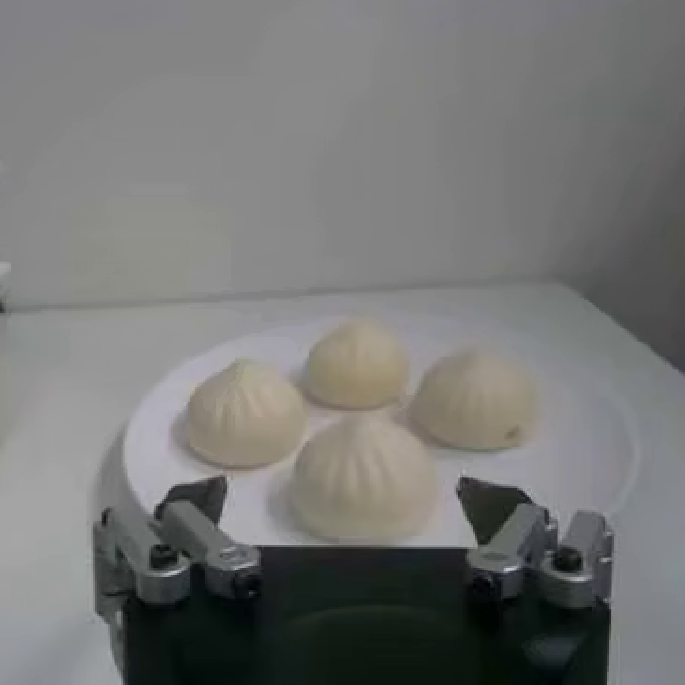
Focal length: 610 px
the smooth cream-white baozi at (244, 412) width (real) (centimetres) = 7.5
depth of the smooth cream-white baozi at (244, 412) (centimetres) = 36.8
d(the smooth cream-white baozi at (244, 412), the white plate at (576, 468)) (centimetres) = 19.8
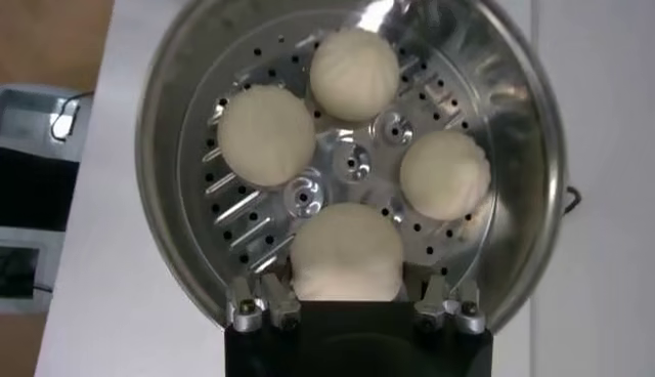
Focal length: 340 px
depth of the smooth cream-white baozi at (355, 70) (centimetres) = 25.3
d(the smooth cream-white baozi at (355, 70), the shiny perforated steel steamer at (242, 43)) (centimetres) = 10.5
